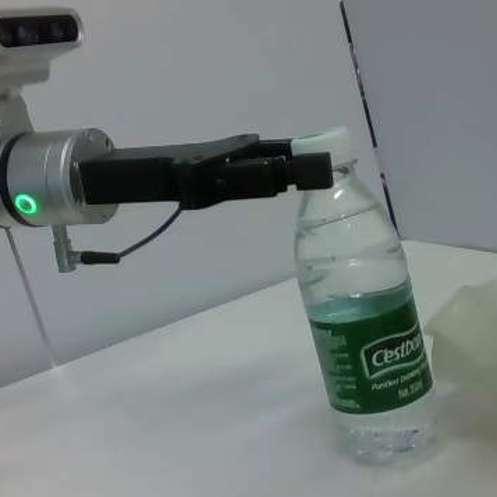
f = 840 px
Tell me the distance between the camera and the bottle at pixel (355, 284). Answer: 44.0 centimeters
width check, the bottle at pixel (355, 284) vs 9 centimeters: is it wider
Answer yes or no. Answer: no
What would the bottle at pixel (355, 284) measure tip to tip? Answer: 18.0 centimeters
